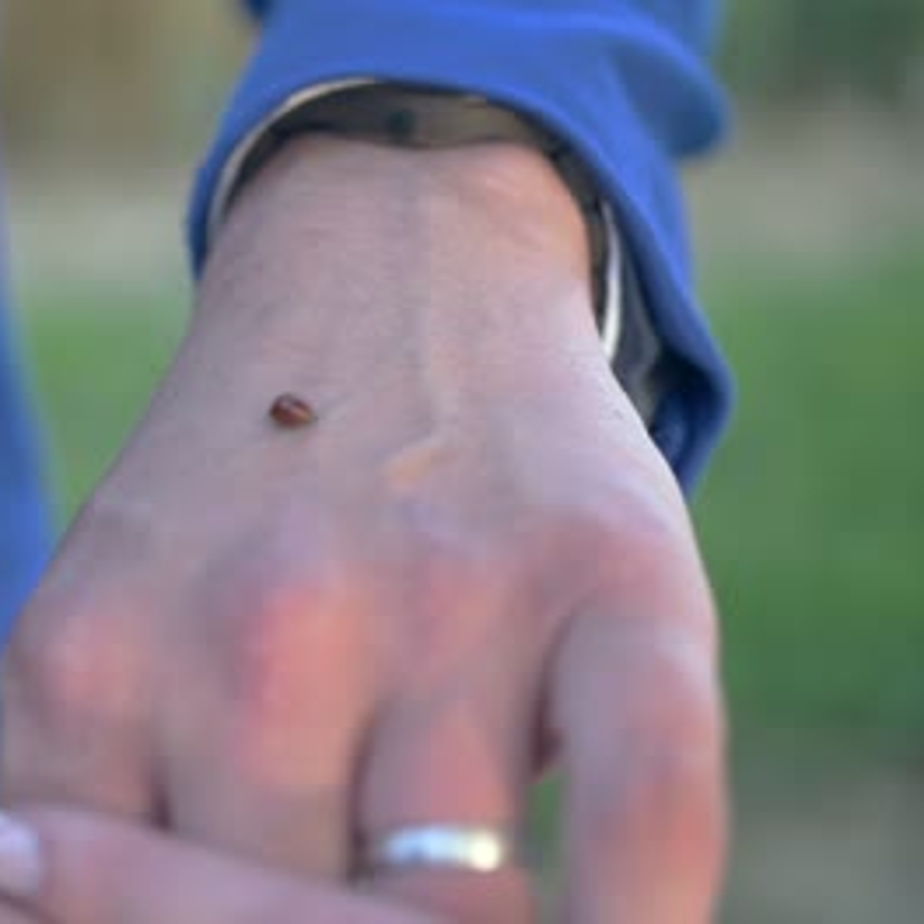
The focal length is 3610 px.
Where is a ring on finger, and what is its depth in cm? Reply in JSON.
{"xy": [442, 848], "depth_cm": 49.0}
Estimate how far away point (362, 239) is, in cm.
57.9
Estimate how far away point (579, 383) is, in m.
0.54
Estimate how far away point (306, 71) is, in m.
0.59
